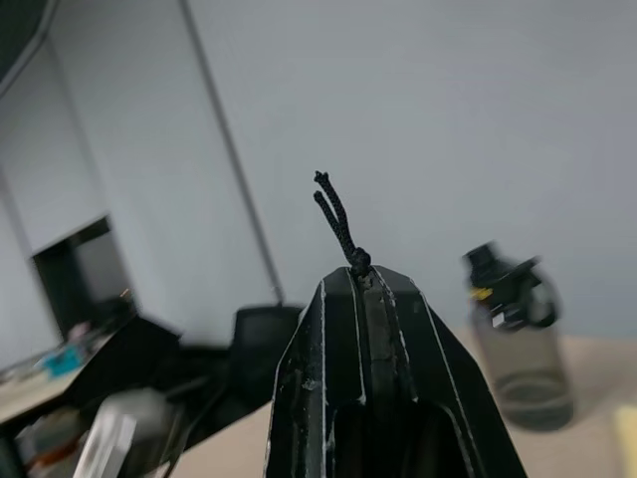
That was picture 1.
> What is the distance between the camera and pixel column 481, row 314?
0.401 meters
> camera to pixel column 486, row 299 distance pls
0.386 meters
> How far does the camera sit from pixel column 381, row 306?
0.075 meters
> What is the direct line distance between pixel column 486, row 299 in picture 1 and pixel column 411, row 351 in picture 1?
0.360 meters
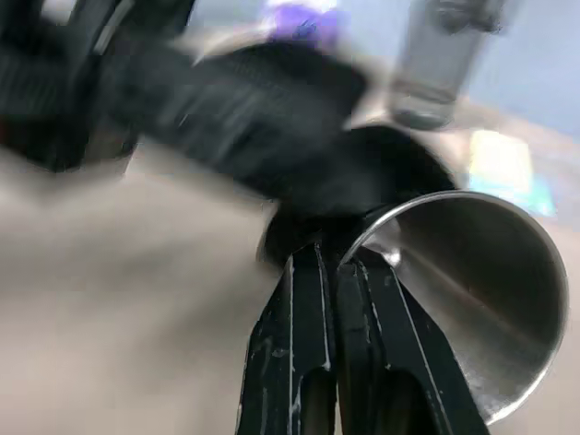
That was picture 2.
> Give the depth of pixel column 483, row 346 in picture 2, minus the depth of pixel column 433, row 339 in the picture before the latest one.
0.042 meters
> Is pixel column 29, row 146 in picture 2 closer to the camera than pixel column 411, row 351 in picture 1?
Nope
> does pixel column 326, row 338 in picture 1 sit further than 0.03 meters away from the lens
Yep
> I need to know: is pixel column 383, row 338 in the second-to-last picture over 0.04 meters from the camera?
Yep
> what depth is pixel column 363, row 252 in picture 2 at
0.081 meters
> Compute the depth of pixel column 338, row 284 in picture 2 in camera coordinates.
0.073 meters
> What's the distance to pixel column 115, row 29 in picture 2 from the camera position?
0.079 meters
